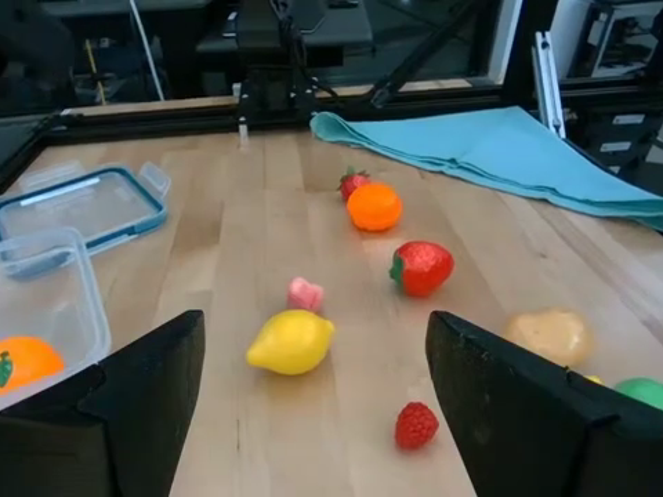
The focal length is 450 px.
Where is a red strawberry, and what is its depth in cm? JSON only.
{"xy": [416, 421], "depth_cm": 26.3}
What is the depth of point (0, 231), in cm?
48.3
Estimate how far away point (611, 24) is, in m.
2.88
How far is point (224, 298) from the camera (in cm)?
38.3
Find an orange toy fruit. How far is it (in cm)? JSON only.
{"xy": [20, 359], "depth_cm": 27.6}
